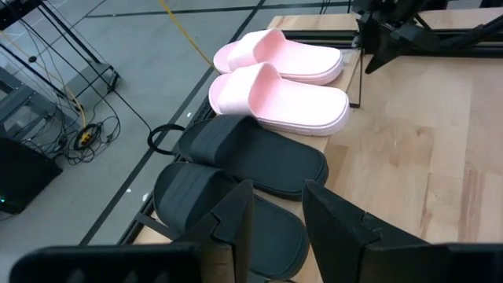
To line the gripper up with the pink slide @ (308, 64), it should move 0.081 m to the right and 0.036 m up.
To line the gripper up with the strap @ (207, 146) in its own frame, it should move 0.075 m to the left and 0.068 m down.
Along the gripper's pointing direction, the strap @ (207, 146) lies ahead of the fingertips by 0.233 m.
